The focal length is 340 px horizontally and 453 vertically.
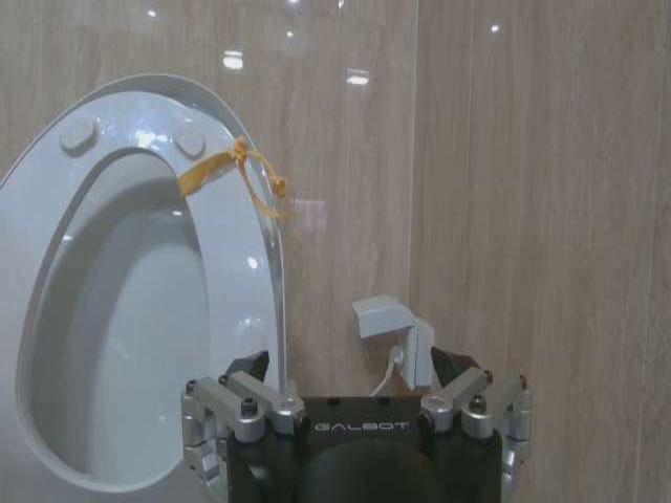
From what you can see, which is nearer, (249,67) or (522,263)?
(522,263)

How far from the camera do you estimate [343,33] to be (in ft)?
2.586

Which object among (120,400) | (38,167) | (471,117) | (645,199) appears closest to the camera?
(645,199)

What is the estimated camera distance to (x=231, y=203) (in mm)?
412

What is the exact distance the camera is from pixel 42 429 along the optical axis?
38.6 cm

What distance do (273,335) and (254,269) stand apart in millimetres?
65

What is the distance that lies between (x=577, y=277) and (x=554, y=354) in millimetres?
79

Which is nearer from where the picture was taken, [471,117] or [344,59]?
[471,117]

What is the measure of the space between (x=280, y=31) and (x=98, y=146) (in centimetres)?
48.5

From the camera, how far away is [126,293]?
0.465 metres

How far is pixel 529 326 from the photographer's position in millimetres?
456

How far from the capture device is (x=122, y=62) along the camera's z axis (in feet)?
2.349

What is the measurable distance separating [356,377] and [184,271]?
1.406ft

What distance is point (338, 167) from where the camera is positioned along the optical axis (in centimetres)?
77.6

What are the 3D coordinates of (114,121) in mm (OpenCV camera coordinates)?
(-279, -126, 417)

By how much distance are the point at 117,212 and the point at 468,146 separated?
22.86 inches

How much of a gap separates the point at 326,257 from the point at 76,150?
1.553ft

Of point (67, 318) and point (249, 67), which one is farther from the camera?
point (249, 67)

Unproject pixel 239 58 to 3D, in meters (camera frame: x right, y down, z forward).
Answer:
(-0.223, -0.332, 0.753)

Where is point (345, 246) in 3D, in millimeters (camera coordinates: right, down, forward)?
(15, -16, 771)

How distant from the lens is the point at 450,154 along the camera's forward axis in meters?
0.709

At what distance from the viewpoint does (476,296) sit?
0.590 metres

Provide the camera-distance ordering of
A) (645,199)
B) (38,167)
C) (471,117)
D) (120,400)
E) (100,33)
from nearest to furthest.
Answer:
(645,199) → (38,167) → (120,400) → (471,117) → (100,33)
